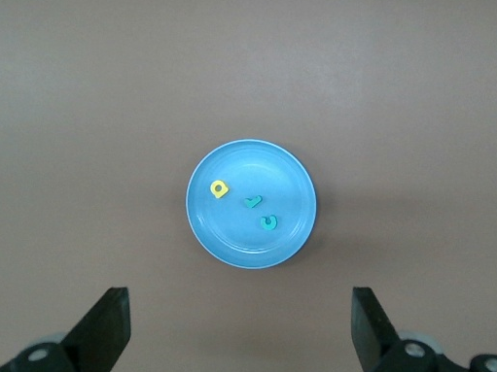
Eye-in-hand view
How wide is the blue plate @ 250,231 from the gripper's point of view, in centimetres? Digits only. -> 19.7
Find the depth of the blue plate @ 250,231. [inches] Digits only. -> 23.3
